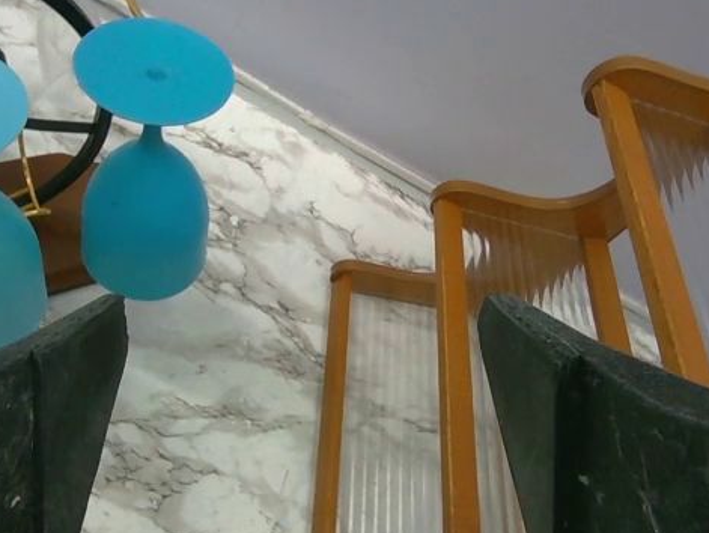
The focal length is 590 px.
What's the range from the camera to point (26, 36)?
Answer:
Approximately 59.9 centimetres.
What's the range from the camera to point (188, 475)?
Answer:
Approximately 44.5 centimetres.
What's the range from the camera to point (390, 387)?
Answer:
Approximately 53.1 centimetres.
What's the range from the camera to point (455, 437)?
Answer:
Approximately 35.2 centimetres.
